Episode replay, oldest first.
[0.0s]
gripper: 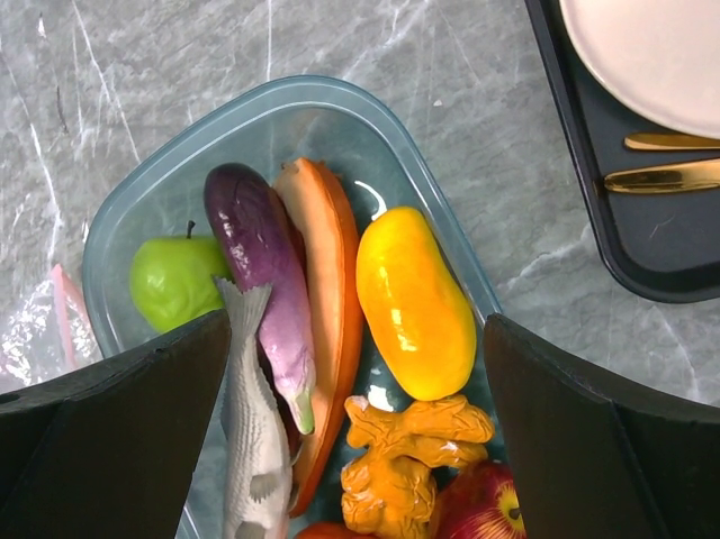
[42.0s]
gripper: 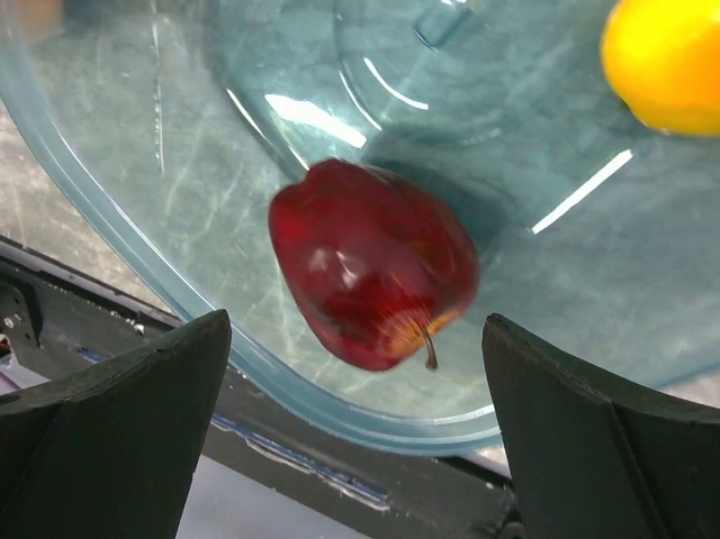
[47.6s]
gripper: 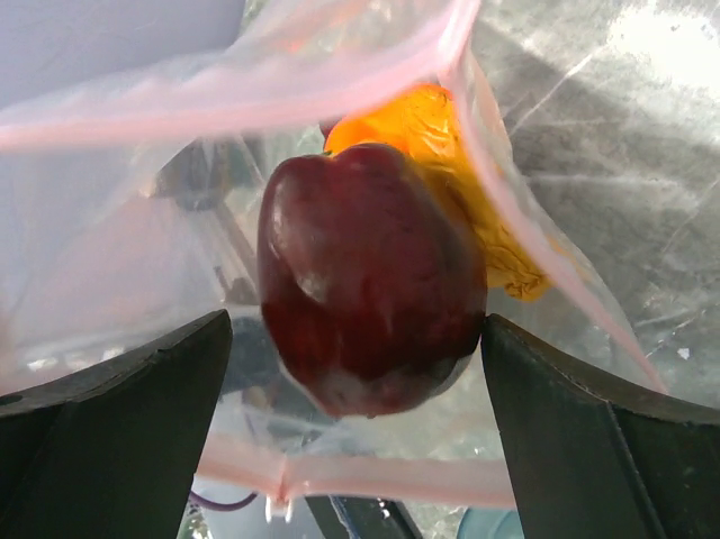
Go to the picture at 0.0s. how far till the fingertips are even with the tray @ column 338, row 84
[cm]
14.0

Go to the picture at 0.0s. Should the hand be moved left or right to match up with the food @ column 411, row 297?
right

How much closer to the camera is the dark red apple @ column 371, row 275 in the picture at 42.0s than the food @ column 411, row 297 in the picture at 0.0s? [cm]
9.9

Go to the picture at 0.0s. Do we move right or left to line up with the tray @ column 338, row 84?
left

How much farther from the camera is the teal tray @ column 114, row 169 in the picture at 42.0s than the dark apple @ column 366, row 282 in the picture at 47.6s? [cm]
16.1

